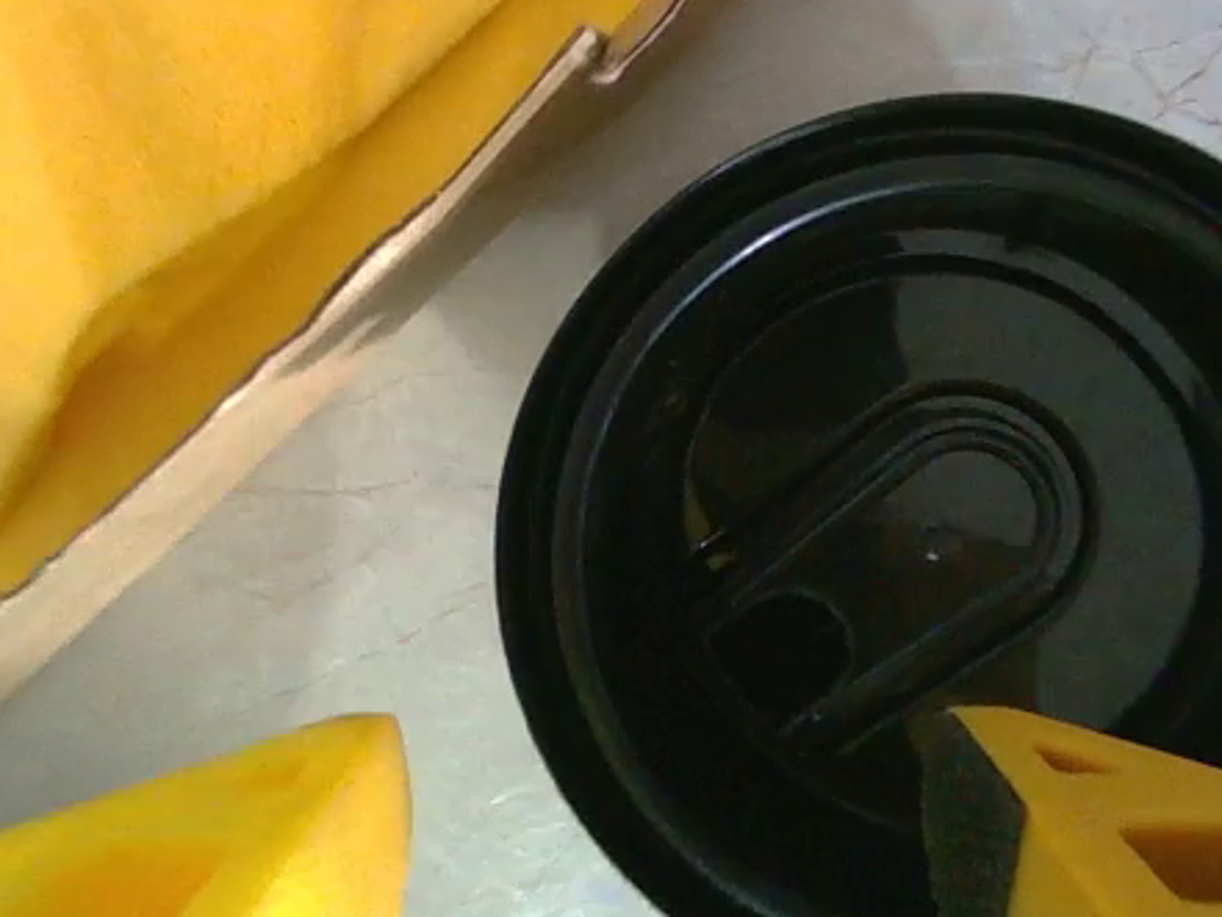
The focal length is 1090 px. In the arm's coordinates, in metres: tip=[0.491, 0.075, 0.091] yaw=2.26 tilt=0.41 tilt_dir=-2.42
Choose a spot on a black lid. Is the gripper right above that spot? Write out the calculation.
Black lid: at (976, 552)
Going straight down, the gripper lands at: (672, 684)
Error right in the picture: about 0.034 m
Error up in the picture: about 0.012 m
Picture right, in the arm's axes = (cos(yaw), sin(yaw)) = (cos(2.26), sin(2.26)) = (-0.636, 0.772)
Picture up, in the arm's axes = (-sin(yaw), cos(yaw)) = (-0.772, -0.636)
Move = error right * picture right + error up * picture up = 0.034 * (-0.636, 0.772) + 0.012 * (-0.772, -0.636) = (-0.031, 0.019) m
Target = tip + move = (0.491, 0.075) + (-0.031, 0.019) = (0.460, 0.094) m
Length of the move = sqrt((-0.031)^2 + 0.019^2) = 0.036 m
Lined up (within 0.02 m)? 0.036 >= 0.02, so no
